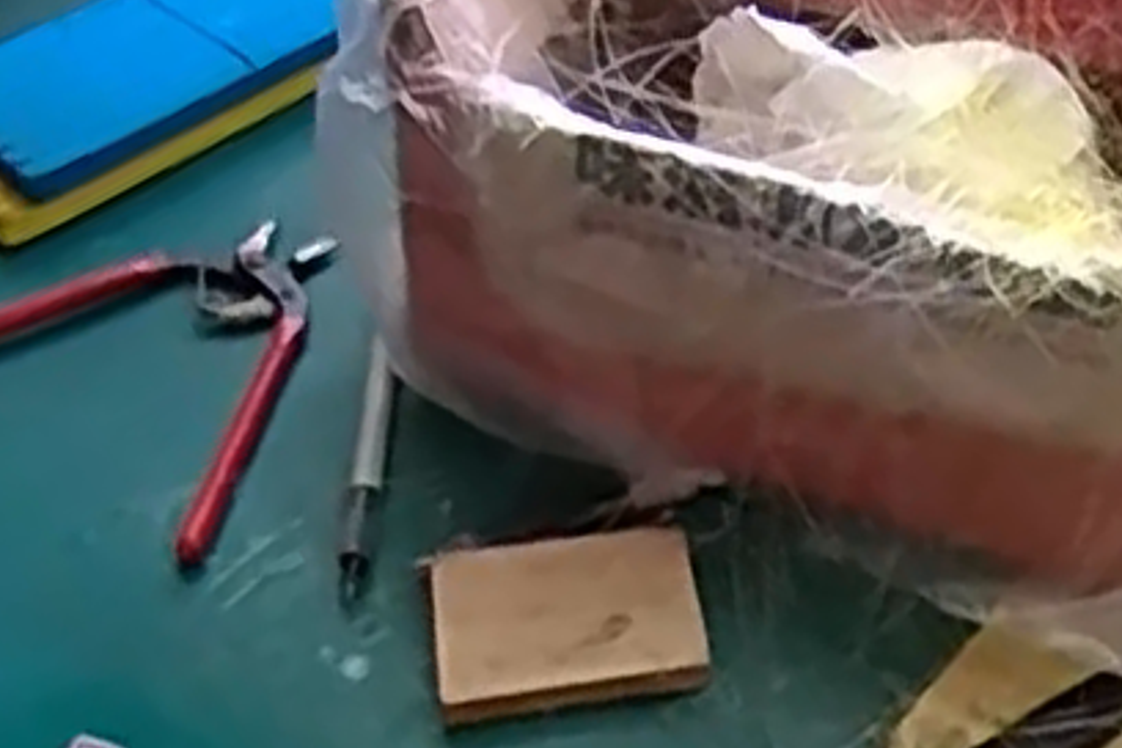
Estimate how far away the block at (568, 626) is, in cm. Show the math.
Opposite edges: (431, 641), (700, 602)
Actual span ≈ 7.5 cm
Apparent span = √((700 - 431)² + (641 - 602)²) = 272 px
Focal length ≈ 1700 px
Distance from the camera = focal length · actual span / apparent span = 1700 · 7.5 / 272 = 46.9 cm
